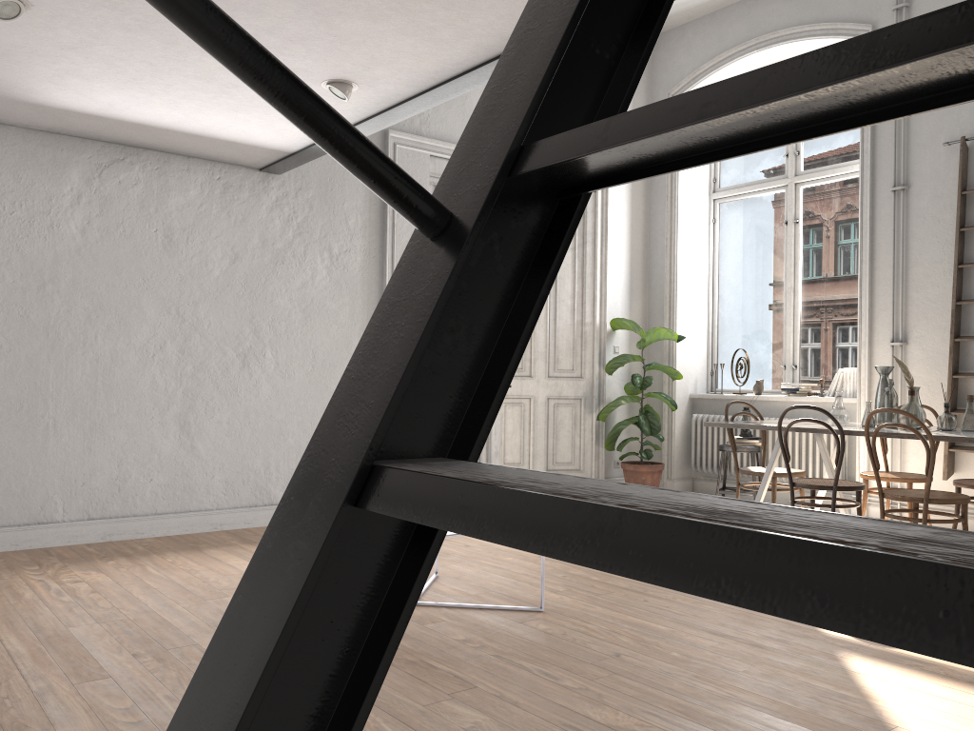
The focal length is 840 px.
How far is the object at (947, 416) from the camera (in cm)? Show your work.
Edges: (942, 383), (940, 430)
Physical span ≈ 27.7 cm
Span in the image = √((942 − 940)² + (430 − 383)²) = 47 px
Distance from the camera = focal length × physical span ÷ span in the image = 840 × 27.7 ÷ 47 = 495.1 cm
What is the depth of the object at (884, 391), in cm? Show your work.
Edges: (884, 365), (884, 422)
Physical span ≈ 36.1 cm
Span in the image = 422 − 365 = 57 px
Distance from the camera = focal length × physical span ÷ span in the image = 840 × 36.1 ÷ 57 = 532.0 cm
